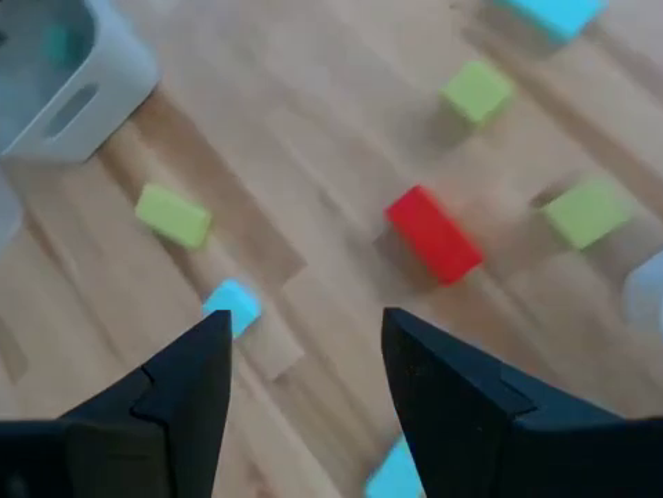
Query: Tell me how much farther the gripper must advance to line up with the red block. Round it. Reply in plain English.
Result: Counting only the direction the gripper points, the red block is ahead of the jaw tips by 7 inches.
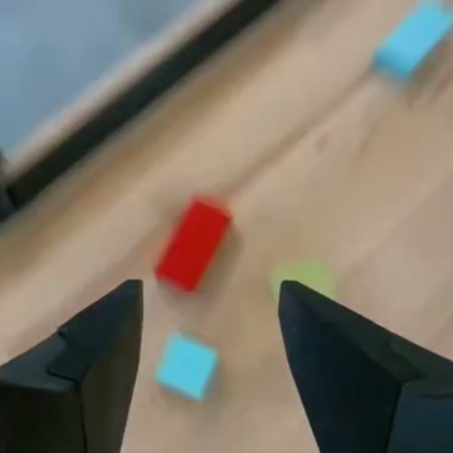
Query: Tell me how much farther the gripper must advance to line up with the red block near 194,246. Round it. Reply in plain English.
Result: Counting only the direction the gripper points, the red block near 194,246 is ahead of the jaw tips by 6 inches.
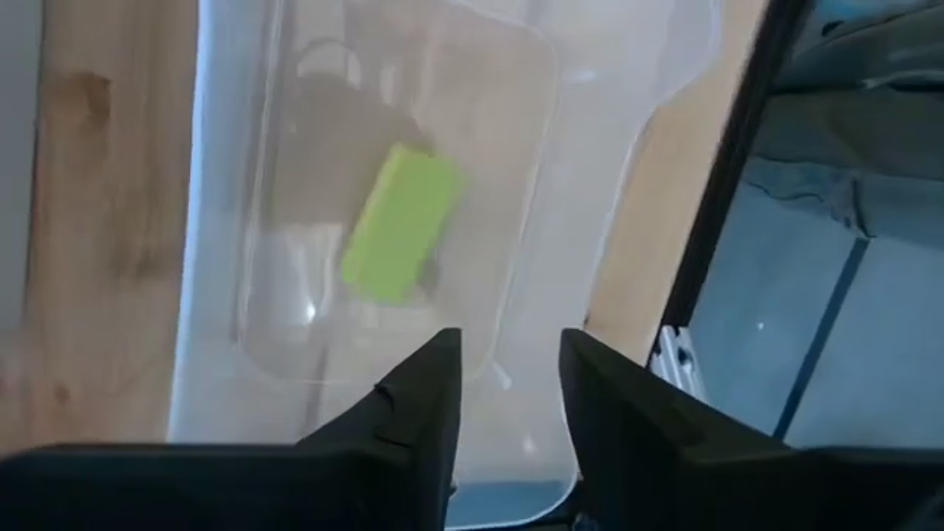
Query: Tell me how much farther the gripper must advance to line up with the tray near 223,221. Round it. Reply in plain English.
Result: Counting only the direction the gripper points, the tray is ahead of the jaw tips by 3 inches.
